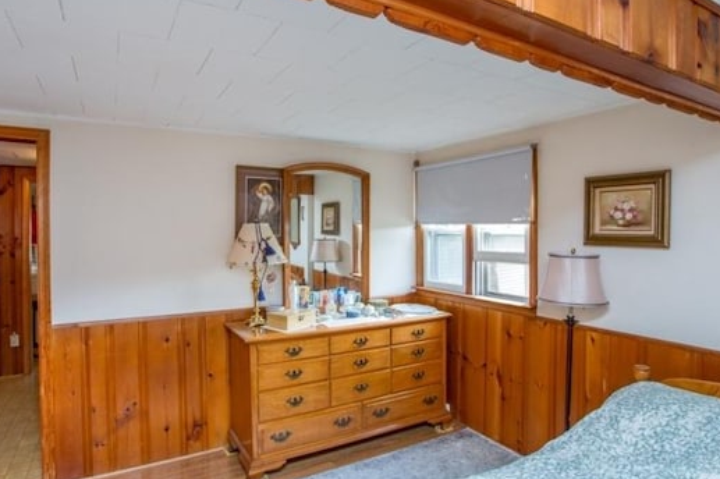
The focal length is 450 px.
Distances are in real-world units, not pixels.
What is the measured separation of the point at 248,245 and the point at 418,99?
58.1 inches

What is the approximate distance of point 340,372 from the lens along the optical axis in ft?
9.84

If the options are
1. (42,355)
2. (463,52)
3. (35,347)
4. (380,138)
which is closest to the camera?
(463,52)

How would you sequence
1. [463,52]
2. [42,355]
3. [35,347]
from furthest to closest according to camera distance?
1. [35,347]
2. [42,355]
3. [463,52]

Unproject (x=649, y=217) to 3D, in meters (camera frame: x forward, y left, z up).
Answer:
(2.34, -1.48, 0.11)

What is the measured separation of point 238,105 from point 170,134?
788 millimetres

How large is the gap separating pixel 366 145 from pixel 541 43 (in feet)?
8.59

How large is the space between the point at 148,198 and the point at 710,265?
123 inches

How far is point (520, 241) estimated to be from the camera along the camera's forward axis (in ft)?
10.4

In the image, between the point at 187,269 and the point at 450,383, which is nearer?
the point at 187,269

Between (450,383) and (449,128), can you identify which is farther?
(450,383)

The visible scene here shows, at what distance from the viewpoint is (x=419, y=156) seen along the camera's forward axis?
3911 mm

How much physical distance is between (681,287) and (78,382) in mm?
3373

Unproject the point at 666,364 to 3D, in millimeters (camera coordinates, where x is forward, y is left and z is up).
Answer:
(2287, -1522, -619)

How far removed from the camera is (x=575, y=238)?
272cm

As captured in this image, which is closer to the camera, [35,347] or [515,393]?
[515,393]

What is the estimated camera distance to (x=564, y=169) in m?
2.77

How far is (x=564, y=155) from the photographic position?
2.77 meters

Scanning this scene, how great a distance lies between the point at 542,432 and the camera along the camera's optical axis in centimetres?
290

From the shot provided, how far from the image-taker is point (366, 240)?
3.73 m

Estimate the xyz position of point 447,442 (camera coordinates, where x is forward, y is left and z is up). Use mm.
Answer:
(3209, -616, -1426)

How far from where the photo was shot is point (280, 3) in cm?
131

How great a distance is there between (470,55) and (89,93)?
6.00 feet
